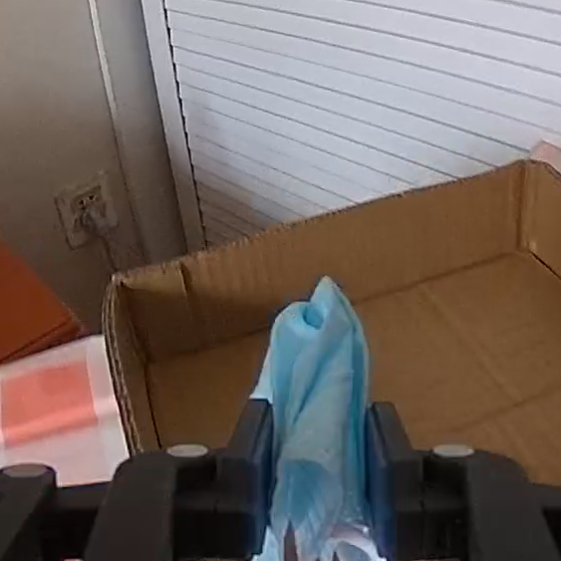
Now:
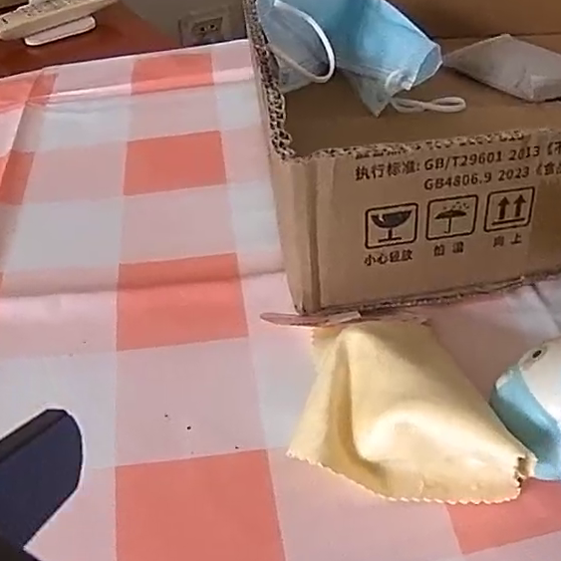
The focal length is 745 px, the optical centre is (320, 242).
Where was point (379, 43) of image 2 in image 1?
hidden
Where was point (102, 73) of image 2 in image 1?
out of view
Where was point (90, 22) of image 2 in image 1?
out of view
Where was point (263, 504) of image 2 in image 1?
out of view
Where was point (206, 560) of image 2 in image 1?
out of view
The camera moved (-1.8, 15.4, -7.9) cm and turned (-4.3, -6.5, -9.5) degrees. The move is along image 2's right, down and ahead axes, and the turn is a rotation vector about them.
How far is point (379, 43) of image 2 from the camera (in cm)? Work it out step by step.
In image 1: hidden, so can't triangulate
Depth ≈ 41.4 cm
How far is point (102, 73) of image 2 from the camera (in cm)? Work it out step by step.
In image 1: out of view, so can't triangulate
Depth ≈ 50.1 cm
